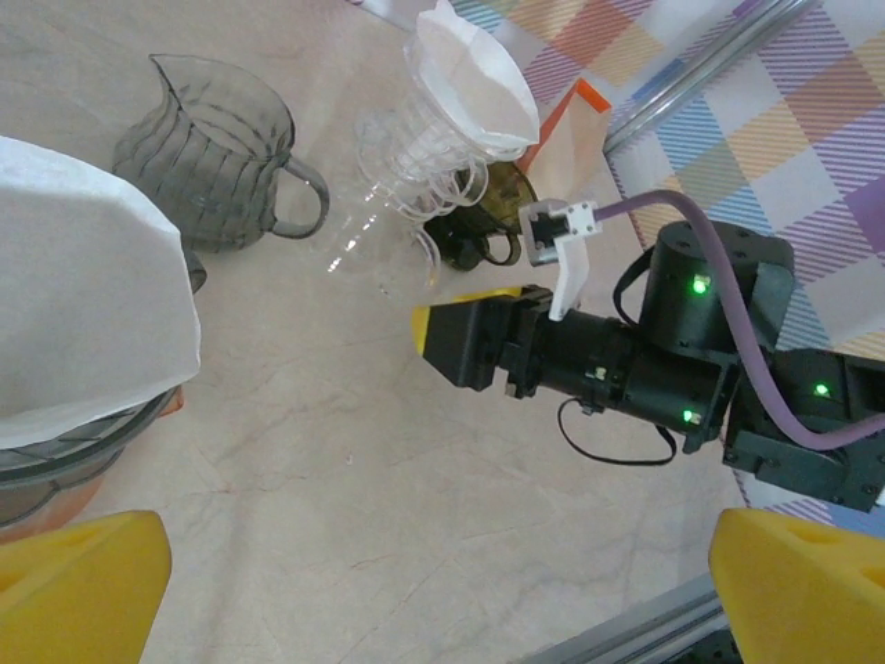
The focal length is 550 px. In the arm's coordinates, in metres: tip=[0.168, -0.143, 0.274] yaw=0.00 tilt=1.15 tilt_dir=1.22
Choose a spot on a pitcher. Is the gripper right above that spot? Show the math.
Pitcher: at (208, 152)
Going straight down, the gripper lands at: (112, 635)
Gap right in the picture: about -0.037 m (measured in the arm's xy plane; from this camera angle, the point appears right of the landing spot)
Gap up in the picture: about 0.243 m
Picture right, in the arm's axes = (cos(yaw), sin(yaw)) = (cos(0.00), sin(0.00)) = (1.000, 0.000)
Picture up, in the arm's axes = (-sin(yaw), cos(yaw)) = (0.000, 1.000)
Move = gap right * picture right + gap up * picture up = -0.037 * (1.000, 0.000) + 0.243 * (0.000, 1.000) = (-0.037, 0.243) m
New position = tip + move = (0.168, -0.143) + (-0.037, 0.243) = (0.131, 0.100) m
Distance to move = sqrt((-0.037)^2 + 0.243^2) = 0.246 m
Lined up (within 0.02 m)? 0.246 >= 0.02, so no
